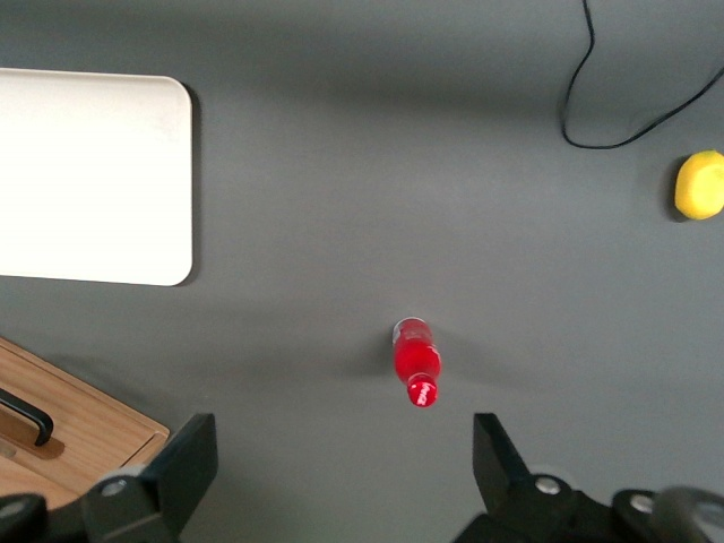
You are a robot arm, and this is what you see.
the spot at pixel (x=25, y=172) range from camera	577 millimetres
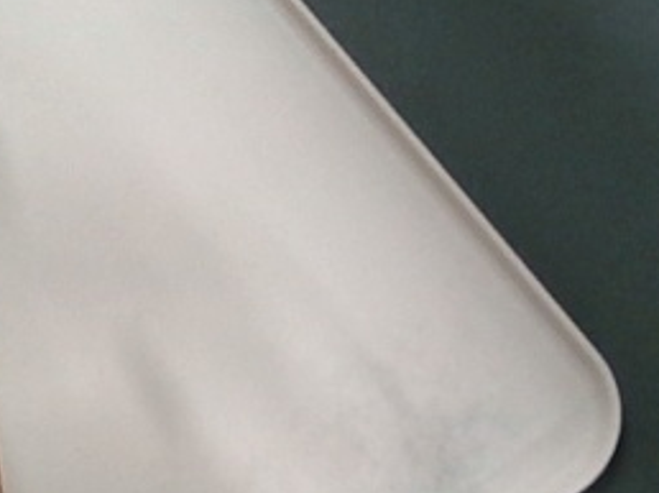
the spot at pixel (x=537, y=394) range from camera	376 millimetres
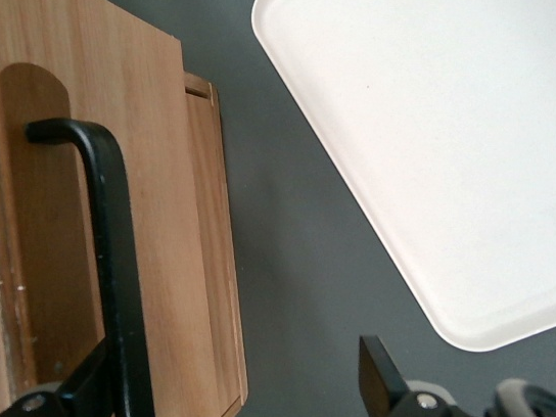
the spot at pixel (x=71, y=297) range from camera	151 millimetres
